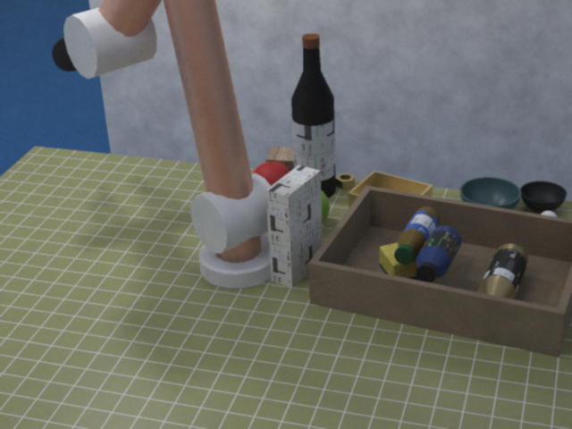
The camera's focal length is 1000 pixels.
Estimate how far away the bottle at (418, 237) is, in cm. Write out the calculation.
Actual span ≈ 3.6 cm
Endpoints: (406, 229), (425, 242)
Apparent span = √((425 - 406)² + (242 - 229)²) = 23 px
Distance = focal length × actual span / apparent span = 1000 × 3.6 / 23 = 156.5 cm
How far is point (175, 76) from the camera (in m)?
2.297
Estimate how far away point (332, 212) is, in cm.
179.7
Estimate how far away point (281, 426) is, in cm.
131.7
